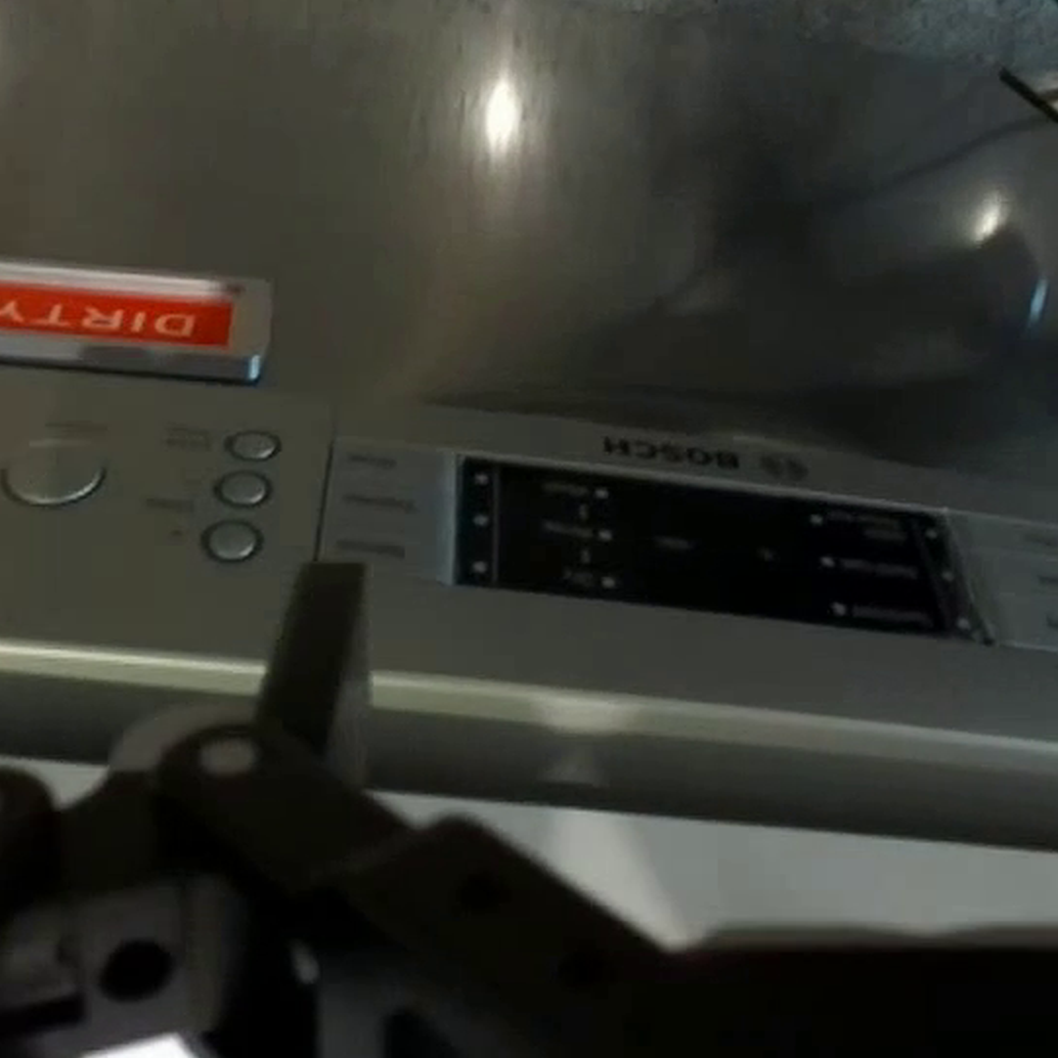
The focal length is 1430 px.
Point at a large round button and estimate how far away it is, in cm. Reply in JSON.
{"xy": [51, 476], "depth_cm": 31.3}
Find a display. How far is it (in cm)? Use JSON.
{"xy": [712, 550], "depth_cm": 32.4}
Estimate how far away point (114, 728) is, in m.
0.283
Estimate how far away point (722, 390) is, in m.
0.423
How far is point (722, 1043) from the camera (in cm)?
7.5
